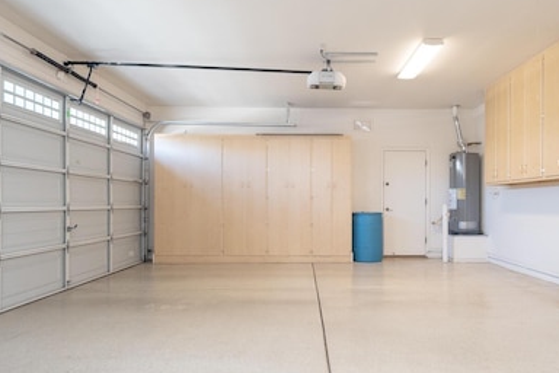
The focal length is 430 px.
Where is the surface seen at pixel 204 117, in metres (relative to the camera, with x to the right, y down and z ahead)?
(-1.38, -1.30, 8.15)

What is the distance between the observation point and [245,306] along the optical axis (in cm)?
441

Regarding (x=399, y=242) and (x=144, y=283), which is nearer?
(x=144, y=283)

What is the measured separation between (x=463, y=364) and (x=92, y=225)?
5084 mm

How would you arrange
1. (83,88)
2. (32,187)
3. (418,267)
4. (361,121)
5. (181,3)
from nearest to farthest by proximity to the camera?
(181,3) < (32,187) < (83,88) < (418,267) < (361,121)

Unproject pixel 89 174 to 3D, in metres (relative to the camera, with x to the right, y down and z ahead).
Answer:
(-2.53, -0.17, 5.95)

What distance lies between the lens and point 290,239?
7682 millimetres

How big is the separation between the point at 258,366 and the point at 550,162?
13.6 ft

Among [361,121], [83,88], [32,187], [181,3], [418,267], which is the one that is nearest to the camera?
[181,3]

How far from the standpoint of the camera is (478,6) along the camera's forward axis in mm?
3737

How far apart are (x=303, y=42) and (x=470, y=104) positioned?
431 cm

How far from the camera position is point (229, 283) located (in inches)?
226

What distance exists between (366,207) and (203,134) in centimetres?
332

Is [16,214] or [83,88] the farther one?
[83,88]

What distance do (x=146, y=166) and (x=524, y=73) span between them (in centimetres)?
631

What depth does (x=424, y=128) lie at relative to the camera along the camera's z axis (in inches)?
320

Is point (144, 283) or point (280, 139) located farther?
point (280, 139)

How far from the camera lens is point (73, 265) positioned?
18.5 feet

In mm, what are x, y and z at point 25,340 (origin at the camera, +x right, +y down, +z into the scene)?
(-1917, 1159, 3430)

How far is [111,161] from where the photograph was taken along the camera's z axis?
21.9 feet

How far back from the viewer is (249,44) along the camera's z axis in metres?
4.81

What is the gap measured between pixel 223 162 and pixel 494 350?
5.58 meters

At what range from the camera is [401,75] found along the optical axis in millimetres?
5747
